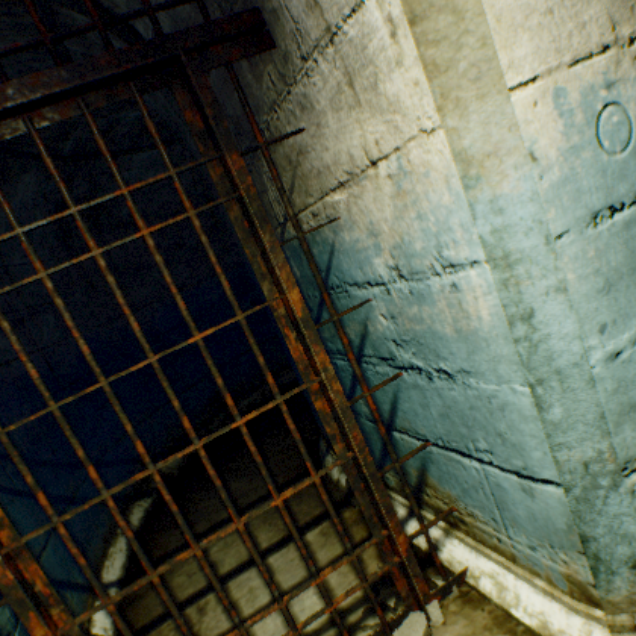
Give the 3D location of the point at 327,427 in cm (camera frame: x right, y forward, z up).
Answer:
(3, 167, -39)

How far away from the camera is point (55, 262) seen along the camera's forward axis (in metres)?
4.23

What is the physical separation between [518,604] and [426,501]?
22.2 inches

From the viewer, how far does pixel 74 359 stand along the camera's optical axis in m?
3.97

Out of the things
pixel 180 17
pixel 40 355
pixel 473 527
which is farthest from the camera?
pixel 40 355

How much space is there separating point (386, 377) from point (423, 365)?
30 cm

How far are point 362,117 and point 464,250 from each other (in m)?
0.46

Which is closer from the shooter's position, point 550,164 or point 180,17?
point 550,164

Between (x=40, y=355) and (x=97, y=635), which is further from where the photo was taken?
(x=40, y=355)

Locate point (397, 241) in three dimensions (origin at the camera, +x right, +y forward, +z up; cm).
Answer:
(23, 149, 22)

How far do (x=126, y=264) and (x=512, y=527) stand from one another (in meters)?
4.46

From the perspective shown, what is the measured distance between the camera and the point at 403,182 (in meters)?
1.35

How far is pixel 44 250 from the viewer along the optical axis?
414 centimetres

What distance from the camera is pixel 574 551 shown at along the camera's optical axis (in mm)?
1381

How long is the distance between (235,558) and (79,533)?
1068mm

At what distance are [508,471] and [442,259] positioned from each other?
69 centimetres

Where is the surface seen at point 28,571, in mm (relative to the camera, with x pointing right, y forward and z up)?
(-849, 1285, -742)

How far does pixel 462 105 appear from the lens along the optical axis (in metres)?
1.13

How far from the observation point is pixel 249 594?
2325 mm

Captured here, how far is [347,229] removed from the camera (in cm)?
171

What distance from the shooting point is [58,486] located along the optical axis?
9.63 ft

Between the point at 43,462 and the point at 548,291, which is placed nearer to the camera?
the point at 548,291

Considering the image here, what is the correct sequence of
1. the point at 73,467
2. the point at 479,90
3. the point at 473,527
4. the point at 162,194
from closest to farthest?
the point at 479,90
the point at 473,527
the point at 73,467
the point at 162,194
